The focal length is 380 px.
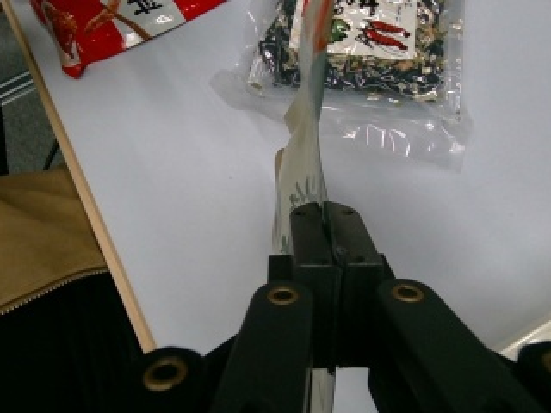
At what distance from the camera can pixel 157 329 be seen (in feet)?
0.841

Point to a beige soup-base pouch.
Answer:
[303,162]

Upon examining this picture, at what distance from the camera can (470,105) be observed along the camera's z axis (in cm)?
28.3

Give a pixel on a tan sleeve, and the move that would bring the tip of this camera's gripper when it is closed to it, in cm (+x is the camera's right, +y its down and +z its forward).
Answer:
(2, 250), offset (-21.3, 2.6, 16.9)

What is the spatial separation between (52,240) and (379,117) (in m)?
0.271

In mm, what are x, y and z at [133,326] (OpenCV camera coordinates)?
(-98, 83, 262)

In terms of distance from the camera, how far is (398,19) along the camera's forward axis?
0.299m

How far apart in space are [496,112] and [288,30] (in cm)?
17.6

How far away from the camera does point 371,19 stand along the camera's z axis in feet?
0.989

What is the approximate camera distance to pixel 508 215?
0.825 feet

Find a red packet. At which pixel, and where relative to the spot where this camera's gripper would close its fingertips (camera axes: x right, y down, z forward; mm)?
[109,21], offset (-163, -174, 230)

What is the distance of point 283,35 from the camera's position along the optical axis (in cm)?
30.4

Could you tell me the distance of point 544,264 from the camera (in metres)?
0.238

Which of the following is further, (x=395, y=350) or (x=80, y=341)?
(x=80, y=341)

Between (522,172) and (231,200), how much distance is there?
21.1cm

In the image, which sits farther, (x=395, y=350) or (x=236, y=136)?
(x=236, y=136)

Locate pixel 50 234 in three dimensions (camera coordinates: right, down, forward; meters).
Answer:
(-0.177, 0.022, 0.300)

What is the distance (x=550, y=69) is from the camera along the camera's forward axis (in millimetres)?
285

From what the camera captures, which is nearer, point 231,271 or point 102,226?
point 231,271

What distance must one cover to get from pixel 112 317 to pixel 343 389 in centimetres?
17.4
